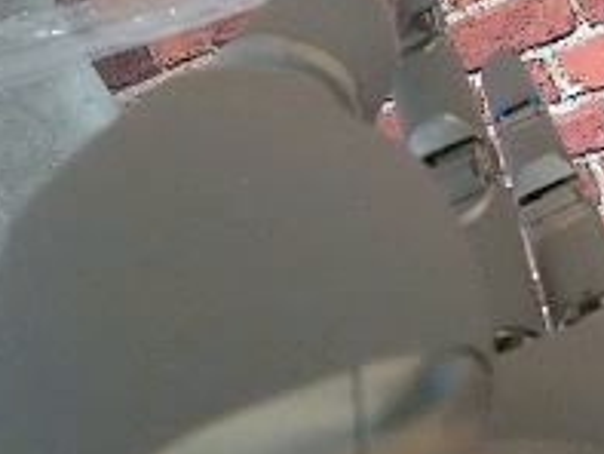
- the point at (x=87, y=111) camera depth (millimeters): 1184
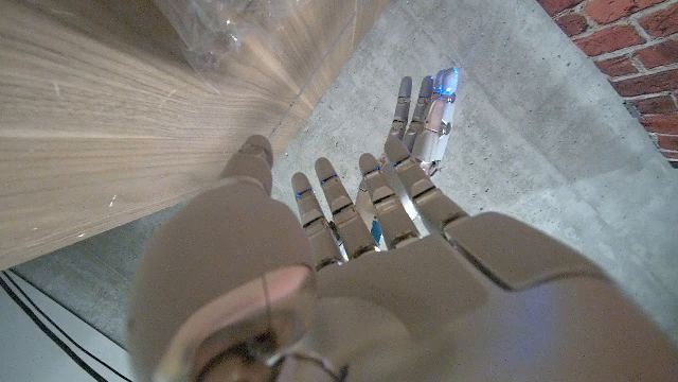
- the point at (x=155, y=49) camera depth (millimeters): 142
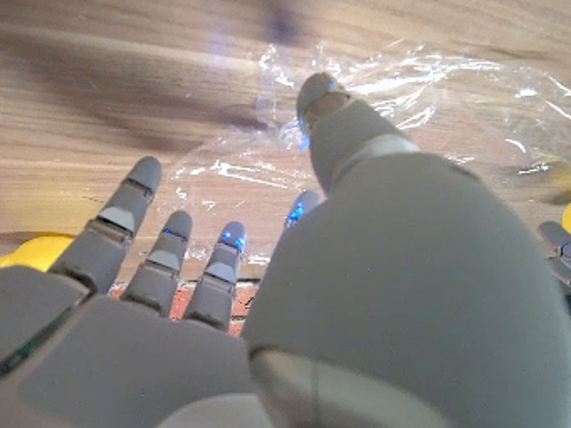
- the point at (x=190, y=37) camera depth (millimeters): 135
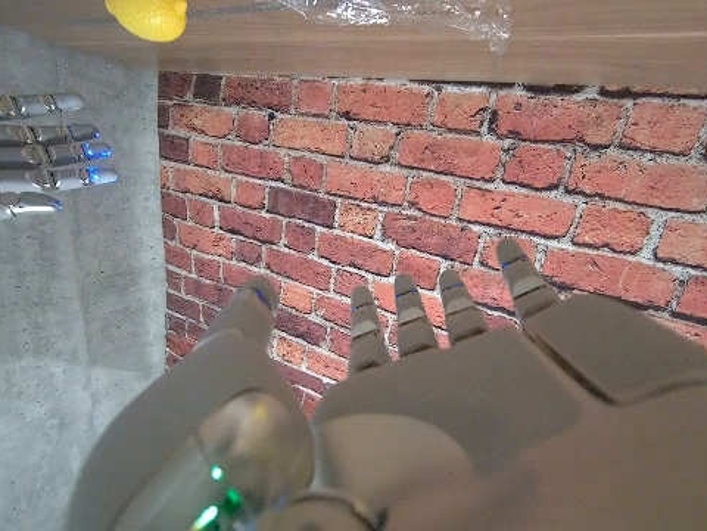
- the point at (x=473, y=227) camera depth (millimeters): 587
